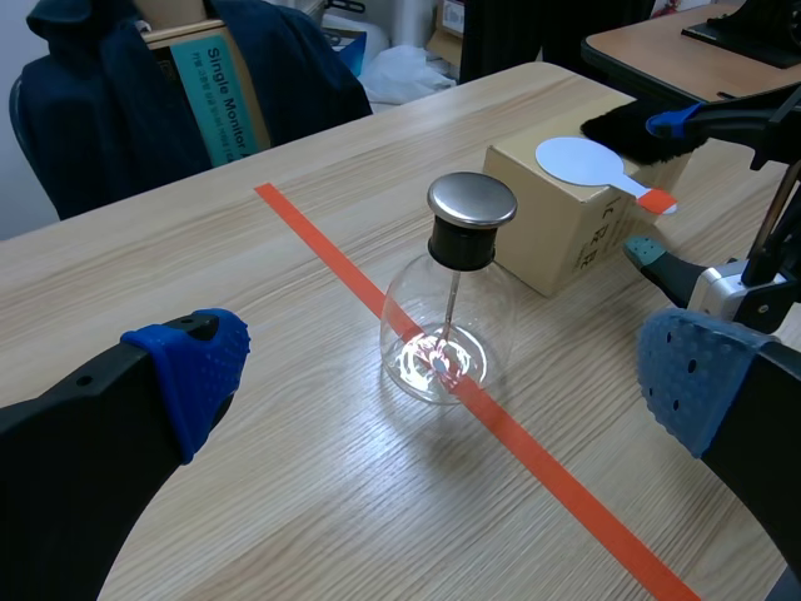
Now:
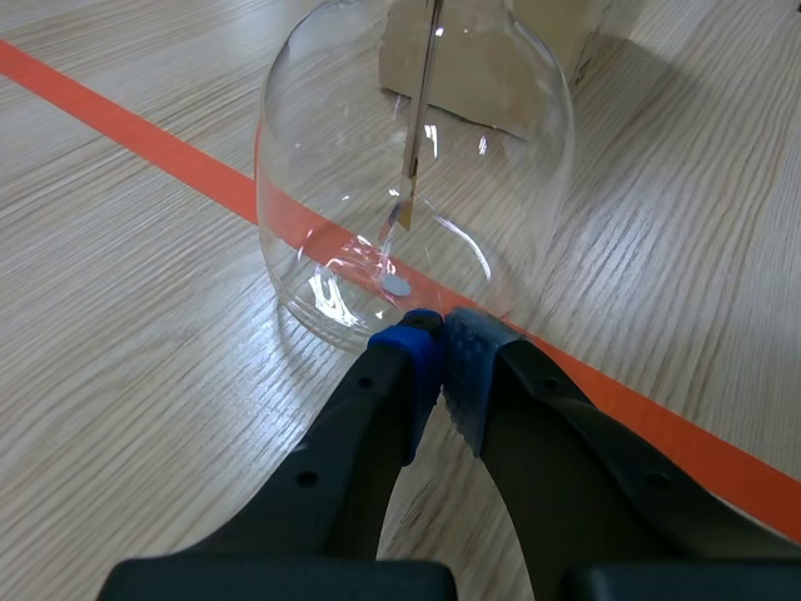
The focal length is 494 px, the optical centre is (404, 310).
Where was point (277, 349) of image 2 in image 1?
[377, 384]
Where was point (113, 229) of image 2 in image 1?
[317, 311]
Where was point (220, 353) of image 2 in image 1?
[353, 380]
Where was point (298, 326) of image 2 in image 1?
[388, 376]
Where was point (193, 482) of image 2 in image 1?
[332, 430]
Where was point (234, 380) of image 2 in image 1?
[356, 393]
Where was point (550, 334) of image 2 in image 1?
[508, 408]
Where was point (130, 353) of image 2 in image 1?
[316, 372]
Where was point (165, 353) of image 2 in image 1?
[330, 375]
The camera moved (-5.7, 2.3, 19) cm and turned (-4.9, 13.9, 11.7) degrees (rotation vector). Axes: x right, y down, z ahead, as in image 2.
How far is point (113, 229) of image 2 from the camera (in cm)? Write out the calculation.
In image 1: (317, 311)
Lens distortion: small
Corrected for the turn = (317, 311) rotated by (4.9, -13.9, -11.7) degrees = (183, 299)
Shift in x = 183 − 113 = 70 px
Pixels from centre = 183 − 404 = -221 px
Depth = (focal length × move right − pixels from centre × move ahead) ÷ shift = (494 × (-5.7) − (-221) × 19) ÷ 70 = (-2815.8 − (-4199)) ÷ 70 = 1383.2 ÷ 70 = 19.8 cm
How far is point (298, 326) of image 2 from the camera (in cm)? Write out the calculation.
In image 1: (388, 376)
Lens distortion: small
Corrected for the turn = (388, 376) rotated by (4.9, -13.9, -11.7) degrees = (276, 349)
Shift in y = 349 − 326 = 23 px
Pixels from centre = 349 − 310 = 39 px
Depth = (focal length × move down − pixels from centre × move ahead) ÷ shift = (494 × 2.3 − 39 × 19) ÷ 23 = (1136.2 − 741) ÷ 23 = 395.2 ÷ 23 = 17.2 cm
